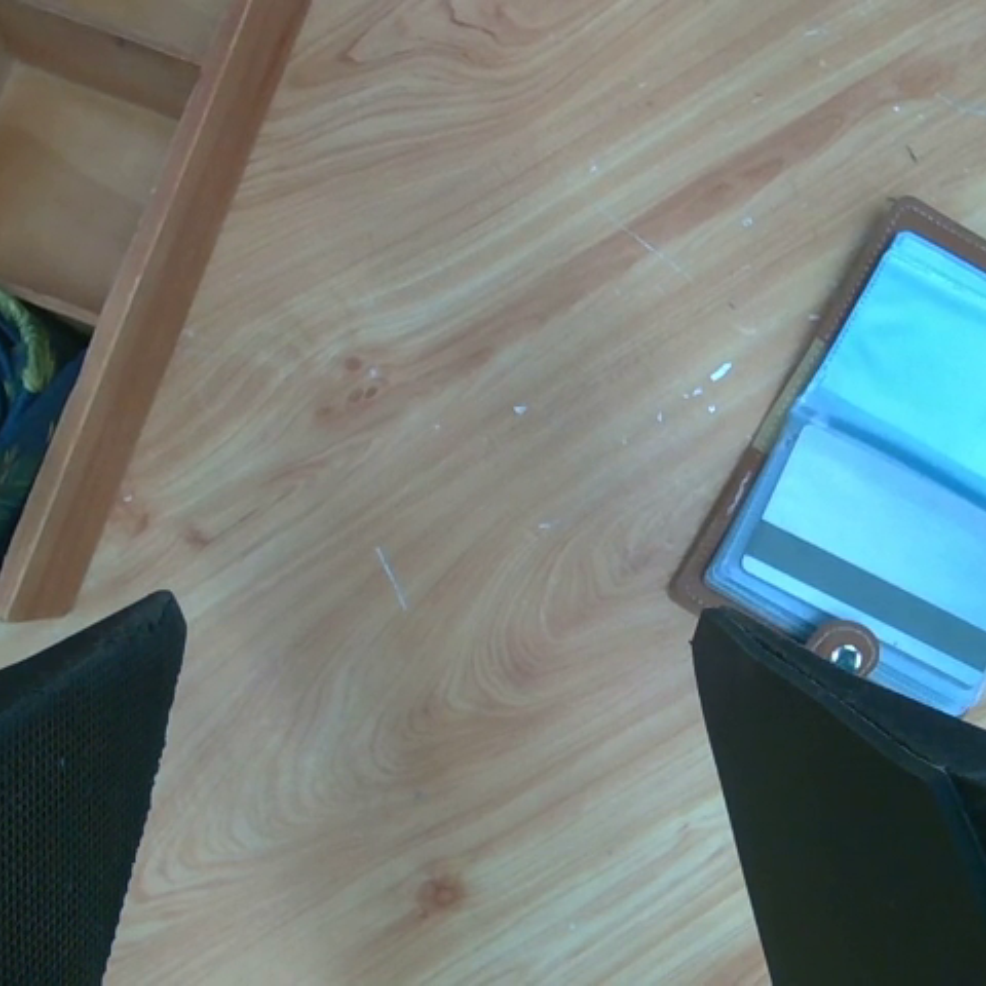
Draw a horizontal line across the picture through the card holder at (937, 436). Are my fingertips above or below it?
Below
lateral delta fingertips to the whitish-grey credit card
Right 139 millimetres
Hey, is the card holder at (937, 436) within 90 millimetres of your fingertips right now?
No
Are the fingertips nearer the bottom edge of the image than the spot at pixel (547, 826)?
No
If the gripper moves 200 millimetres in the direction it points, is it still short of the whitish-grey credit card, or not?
No
